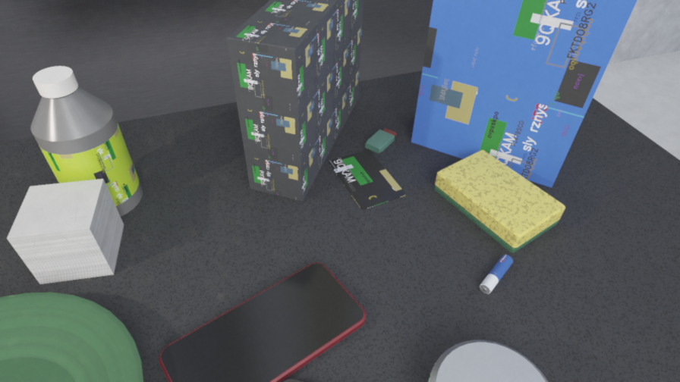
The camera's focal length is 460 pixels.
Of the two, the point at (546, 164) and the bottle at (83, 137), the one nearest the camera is the bottle at (83, 137).
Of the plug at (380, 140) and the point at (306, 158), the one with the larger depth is the plug at (380, 140).
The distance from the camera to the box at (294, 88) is 390 millimetres.
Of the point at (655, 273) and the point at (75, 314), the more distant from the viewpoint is the point at (655, 273).
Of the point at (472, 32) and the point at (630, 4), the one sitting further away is the point at (472, 32).
